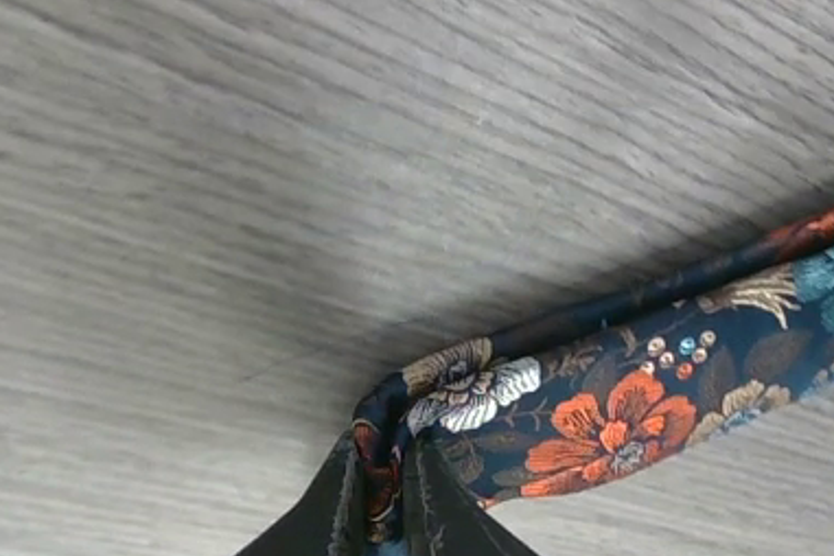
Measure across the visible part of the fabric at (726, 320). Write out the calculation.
True size ≈ 2.9 cm
Edges: (704, 264), (763, 412)
Size in the image = sqrt((763 - 704)^2 + (412 - 264)^2) = 159 px
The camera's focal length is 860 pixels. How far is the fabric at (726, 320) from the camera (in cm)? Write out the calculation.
Depth = focal length * true size / size in the image = 860 * 2.9 / 159 = 15.7 cm
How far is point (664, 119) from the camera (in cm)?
13.9
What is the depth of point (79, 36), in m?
0.111
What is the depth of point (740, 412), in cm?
15.5
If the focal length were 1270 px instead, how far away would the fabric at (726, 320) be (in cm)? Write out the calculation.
Depth = focal length * true size / size in the image = 1270 * 2.9 / 159 = 23.2 cm
